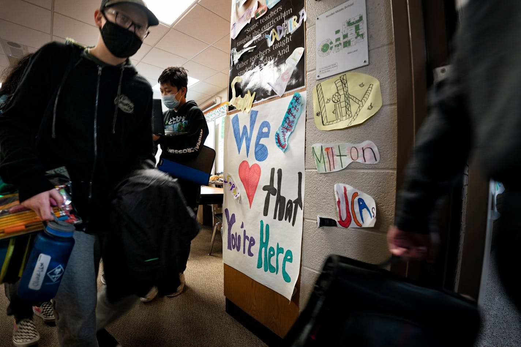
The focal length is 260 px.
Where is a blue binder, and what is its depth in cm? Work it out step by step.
Position in the image: (191, 166)
Endpoints: (158, 168), (213, 164)
Size in pixels = √((213 - 158)² + (168 - 164)²) = 55 px
Actual size ≈ 32.3 cm
Distance = focal length × actual size / size in pixels = 260 × 32.3 / 55 = 152.7 cm
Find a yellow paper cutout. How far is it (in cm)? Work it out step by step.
Position in the image: (341, 94)
Endpoints: (314, 113), (379, 87)
Size in pixels = √((379 - 314)² + (113 - 87)²) = 70 px
Actual size ≈ 23.7 cm
Distance = focal length × actual size / size in pixels = 260 × 23.7 / 70 = 88.0 cm
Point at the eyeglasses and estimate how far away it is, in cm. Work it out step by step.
Position in the image: (127, 23)
Endpoints: (102, 11), (148, 35)
Size in pixels = √((148 - 102)² + (35 - 11)²) = 52 px
Actual size ≈ 16.6 cm
Distance = focal length × actual size / size in pixels = 260 × 16.6 / 52 = 83.0 cm
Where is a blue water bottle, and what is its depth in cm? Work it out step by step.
Position in the image: (47, 262)
Endpoints: (31, 301), (63, 221)
Size in pixels = √((63 - 31)² + (301 - 221)²) = 86 px
Actual size ≈ 21.0 cm
Distance = focal length × actual size / size in pixels = 260 × 21.0 / 86 = 63.5 cm
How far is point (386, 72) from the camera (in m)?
0.807
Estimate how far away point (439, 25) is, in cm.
72.7
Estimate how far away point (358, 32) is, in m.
0.862
